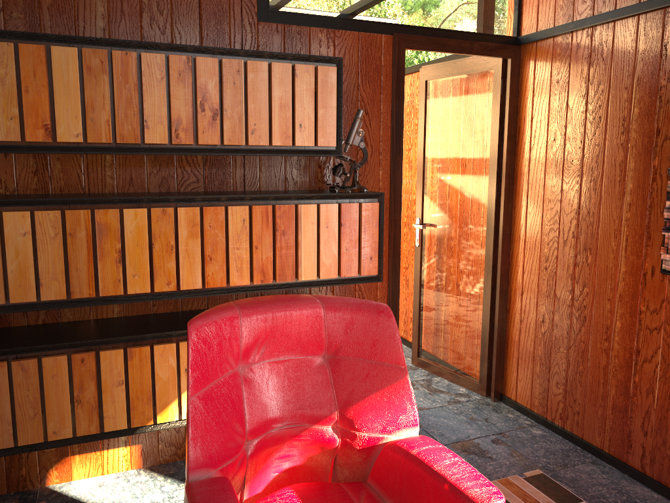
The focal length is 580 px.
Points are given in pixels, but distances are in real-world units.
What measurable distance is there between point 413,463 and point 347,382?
0.29 m

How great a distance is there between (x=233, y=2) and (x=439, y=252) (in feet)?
6.20

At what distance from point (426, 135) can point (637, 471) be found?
2121 mm

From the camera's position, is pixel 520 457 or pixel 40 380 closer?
pixel 40 380

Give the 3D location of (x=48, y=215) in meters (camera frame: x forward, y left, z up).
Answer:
(1.97, 0.97, 0.12)

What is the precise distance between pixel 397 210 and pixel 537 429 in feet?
4.32

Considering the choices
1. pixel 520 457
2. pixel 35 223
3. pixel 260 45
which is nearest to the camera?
pixel 35 223

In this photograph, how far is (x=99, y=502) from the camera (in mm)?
2292

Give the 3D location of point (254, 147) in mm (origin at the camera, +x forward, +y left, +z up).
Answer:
(2242, 312, 403)

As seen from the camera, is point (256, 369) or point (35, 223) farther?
point (35, 223)

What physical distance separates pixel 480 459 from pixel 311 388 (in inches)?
54.8

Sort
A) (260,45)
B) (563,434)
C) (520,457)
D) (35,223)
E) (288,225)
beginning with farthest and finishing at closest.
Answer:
(563,434), (520,457), (260,45), (288,225), (35,223)

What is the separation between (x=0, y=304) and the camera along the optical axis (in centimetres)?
198

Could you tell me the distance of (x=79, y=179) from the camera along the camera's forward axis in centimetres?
228

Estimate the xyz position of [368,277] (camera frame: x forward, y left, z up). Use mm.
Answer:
(2520, -144, -112)

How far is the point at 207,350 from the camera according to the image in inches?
54.7

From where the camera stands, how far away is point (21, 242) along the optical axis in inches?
76.9

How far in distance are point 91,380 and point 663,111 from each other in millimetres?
2406

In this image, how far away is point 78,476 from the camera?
2445mm

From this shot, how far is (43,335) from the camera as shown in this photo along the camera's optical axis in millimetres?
2152

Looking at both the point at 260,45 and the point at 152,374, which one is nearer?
the point at 152,374

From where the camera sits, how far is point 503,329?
322cm

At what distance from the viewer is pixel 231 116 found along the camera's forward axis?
217 centimetres
